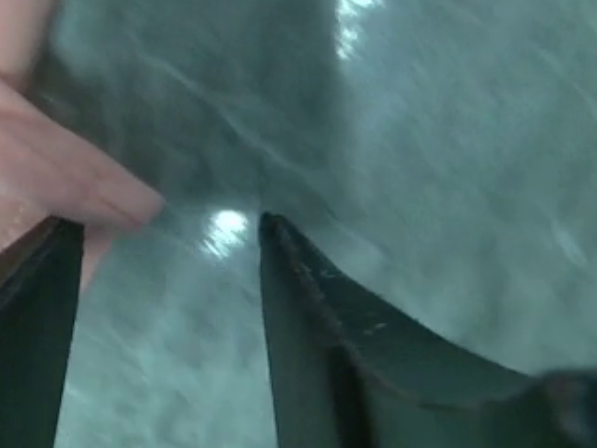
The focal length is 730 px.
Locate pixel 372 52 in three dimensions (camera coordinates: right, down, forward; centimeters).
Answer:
(1.4, -3.2, 13.7)

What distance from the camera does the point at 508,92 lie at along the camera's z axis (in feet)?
0.473

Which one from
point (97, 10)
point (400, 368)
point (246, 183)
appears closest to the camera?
point (400, 368)

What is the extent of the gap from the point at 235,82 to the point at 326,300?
2.18 inches

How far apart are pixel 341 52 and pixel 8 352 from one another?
81 mm

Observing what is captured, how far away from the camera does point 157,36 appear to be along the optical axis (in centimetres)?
13.1

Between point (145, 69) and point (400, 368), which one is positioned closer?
point (400, 368)

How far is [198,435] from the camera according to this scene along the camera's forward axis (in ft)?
0.602

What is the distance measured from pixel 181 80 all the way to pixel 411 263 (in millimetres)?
64

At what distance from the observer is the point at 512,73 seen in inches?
5.60

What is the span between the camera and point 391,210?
155 millimetres

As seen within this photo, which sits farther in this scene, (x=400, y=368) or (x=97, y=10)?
(x=97, y=10)

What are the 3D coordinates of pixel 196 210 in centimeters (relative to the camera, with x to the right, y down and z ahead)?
(-2.1, -0.3, 15.1)

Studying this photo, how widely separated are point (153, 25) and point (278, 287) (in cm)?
5.3

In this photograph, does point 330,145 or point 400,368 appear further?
point 330,145

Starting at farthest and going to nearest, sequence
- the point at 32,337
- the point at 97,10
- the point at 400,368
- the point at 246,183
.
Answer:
the point at 246,183
the point at 97,10
the point at 32,337
the point at 400,368

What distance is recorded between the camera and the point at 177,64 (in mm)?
134

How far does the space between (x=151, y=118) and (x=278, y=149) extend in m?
0.026

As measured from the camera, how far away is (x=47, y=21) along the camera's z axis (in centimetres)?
12.6

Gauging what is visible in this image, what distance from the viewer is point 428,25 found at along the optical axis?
135mm

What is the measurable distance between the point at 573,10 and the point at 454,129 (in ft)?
0.099

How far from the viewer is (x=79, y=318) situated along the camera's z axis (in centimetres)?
16.2

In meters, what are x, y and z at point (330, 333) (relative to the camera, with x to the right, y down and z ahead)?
(0.003, 0.013, 0.088)
